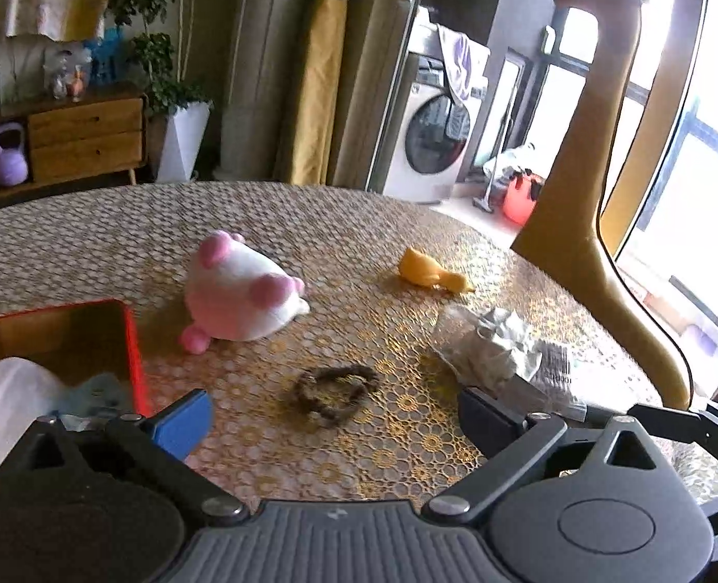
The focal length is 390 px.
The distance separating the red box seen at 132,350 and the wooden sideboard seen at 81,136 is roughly one thousand four hundred forty-five millimetres.
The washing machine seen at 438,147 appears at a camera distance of one thousand nine hundred sixty-five millimetres.
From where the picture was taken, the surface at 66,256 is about three hundred eighty-seven millimetres away.
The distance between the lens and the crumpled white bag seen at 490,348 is three hundred seventy-one millimetres.
